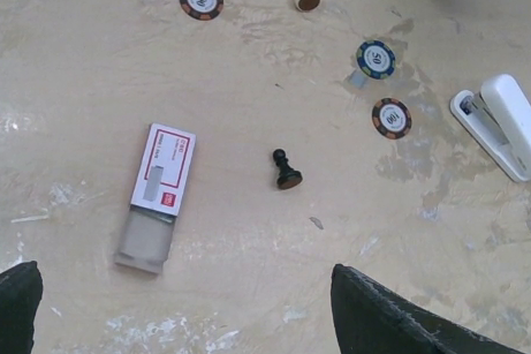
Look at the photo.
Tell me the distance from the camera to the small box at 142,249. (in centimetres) about 37.4 cm
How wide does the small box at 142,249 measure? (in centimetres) about 3.7 cm
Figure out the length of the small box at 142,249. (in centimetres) about 11.1 cm
